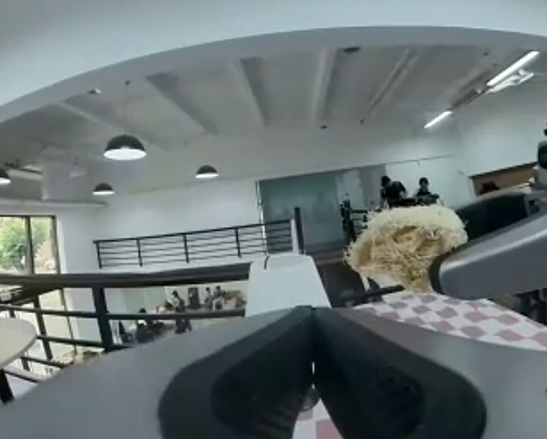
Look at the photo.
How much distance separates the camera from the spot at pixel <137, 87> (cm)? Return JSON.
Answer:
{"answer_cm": 408.7}
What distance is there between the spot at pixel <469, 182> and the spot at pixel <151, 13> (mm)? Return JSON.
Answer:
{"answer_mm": 7907}
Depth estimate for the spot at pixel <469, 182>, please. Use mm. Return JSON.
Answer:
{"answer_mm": 6194}
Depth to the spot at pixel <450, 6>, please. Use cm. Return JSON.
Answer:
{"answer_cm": 110.3}
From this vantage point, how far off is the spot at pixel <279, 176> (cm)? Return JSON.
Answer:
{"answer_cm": 660.9}
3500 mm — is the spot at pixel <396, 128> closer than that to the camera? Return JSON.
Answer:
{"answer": false}
